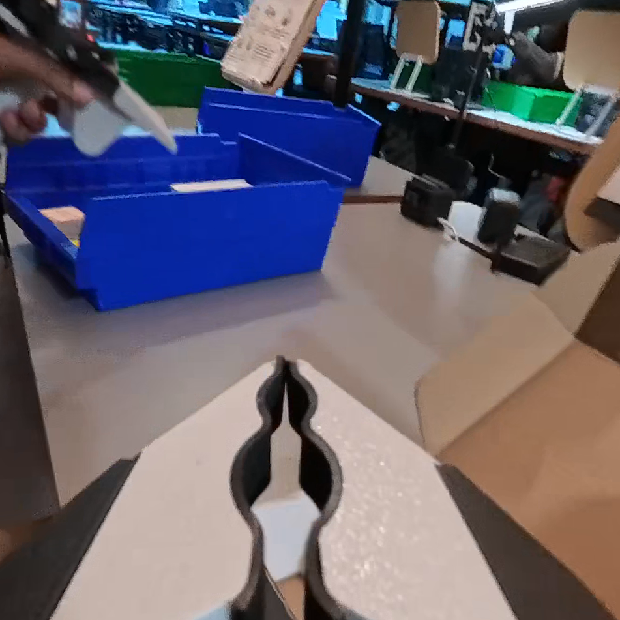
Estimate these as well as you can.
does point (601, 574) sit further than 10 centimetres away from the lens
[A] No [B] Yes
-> B
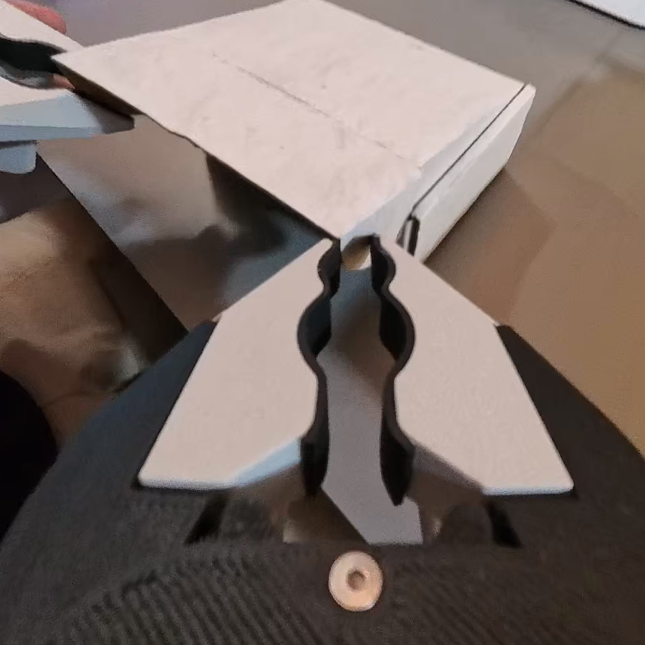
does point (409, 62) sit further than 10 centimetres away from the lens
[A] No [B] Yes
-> B
